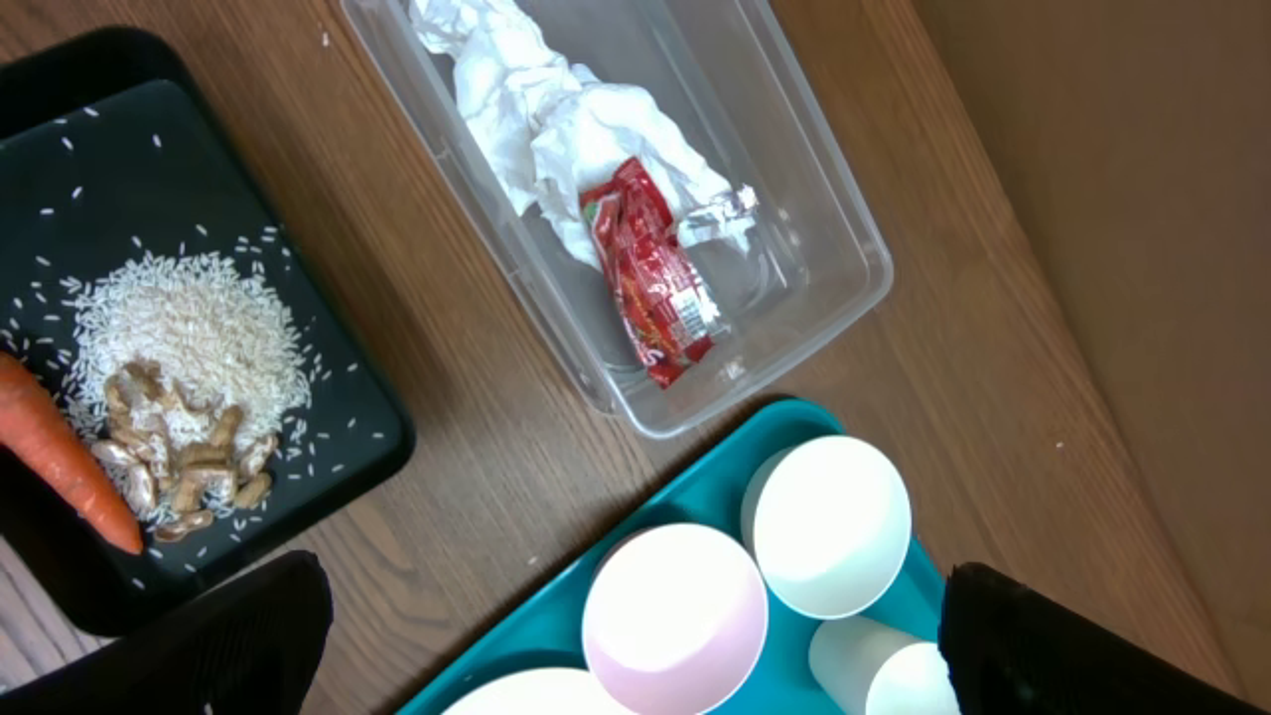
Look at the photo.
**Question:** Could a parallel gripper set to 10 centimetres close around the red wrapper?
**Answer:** Yes

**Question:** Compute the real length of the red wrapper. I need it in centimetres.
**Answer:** 12.5

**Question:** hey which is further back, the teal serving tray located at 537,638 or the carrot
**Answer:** teal serving tray

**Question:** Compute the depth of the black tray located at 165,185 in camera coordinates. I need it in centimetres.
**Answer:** 35.8

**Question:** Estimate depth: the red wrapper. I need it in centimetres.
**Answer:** 41.0

